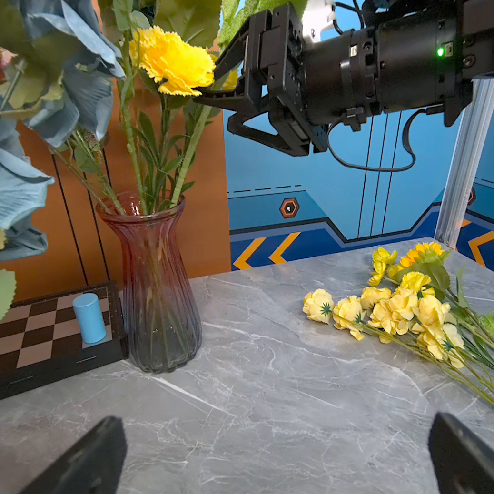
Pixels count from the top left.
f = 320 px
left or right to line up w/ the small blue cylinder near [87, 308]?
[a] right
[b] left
[b]
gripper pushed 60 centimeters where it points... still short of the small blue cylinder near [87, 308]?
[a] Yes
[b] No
[b]
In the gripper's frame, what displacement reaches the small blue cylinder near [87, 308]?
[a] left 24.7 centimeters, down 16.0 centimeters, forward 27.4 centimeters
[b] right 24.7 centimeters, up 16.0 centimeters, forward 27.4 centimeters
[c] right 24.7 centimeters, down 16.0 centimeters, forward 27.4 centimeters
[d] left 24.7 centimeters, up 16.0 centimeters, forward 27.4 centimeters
[a]
